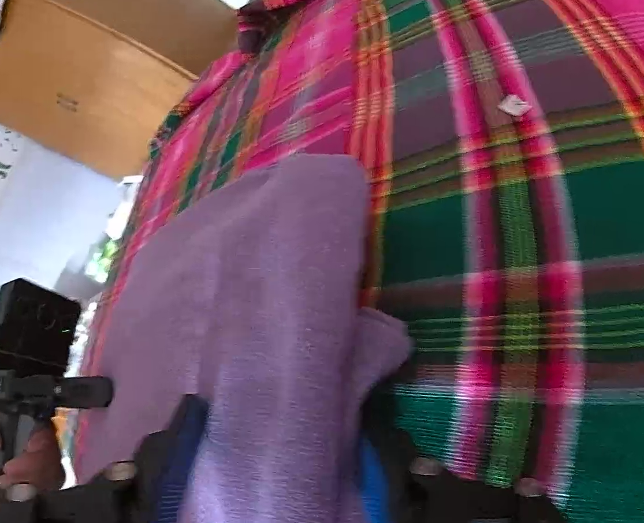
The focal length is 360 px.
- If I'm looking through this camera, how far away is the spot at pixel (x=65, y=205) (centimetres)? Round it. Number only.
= 131
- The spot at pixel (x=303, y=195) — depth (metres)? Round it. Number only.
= 0.13
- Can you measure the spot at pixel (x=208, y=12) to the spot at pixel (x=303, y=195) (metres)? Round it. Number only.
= 1.45
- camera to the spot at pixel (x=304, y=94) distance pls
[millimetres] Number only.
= 266
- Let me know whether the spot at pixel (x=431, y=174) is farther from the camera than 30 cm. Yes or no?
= no
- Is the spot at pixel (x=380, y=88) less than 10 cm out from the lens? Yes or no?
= no
